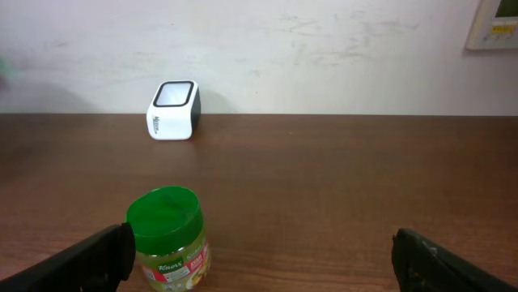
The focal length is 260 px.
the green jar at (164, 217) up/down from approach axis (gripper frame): down by 8.1 centimeters
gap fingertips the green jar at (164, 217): 15.8 centimeters
